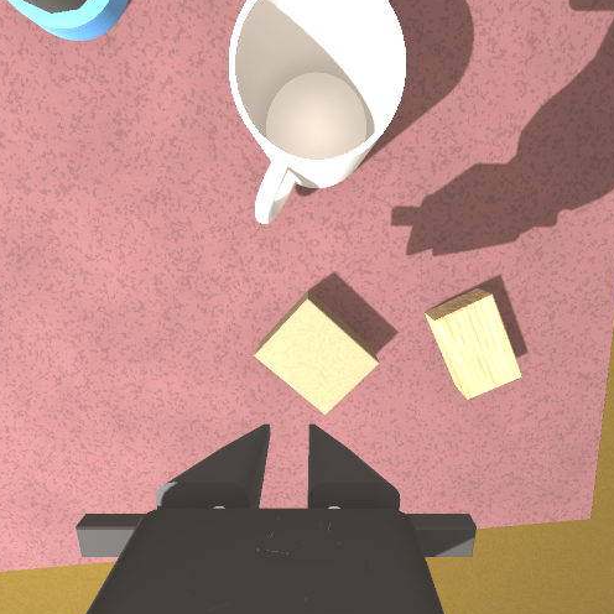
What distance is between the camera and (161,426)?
1.135 ft

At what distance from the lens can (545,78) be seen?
27.1 centimetres

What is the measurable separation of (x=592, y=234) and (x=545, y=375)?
13.1cm

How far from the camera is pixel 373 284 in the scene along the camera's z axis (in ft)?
1.015

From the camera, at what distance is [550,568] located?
1353 millimetres

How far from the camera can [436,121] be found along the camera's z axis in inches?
11.01

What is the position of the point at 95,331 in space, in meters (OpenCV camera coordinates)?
(-0.193, 0.023, 0.325)

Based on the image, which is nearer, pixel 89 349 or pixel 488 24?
pixel 488 24

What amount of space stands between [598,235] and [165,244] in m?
0.369

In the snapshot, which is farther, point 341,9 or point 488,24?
point 488,24

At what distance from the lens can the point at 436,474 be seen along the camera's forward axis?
0.353 meters

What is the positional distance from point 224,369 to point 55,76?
10.44 inches

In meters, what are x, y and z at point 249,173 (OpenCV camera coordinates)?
(-0.047, -0.107, 0.291)

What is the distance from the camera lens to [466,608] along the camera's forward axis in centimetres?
140.9

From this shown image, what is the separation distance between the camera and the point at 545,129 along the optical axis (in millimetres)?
279

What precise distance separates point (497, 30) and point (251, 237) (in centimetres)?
23.9

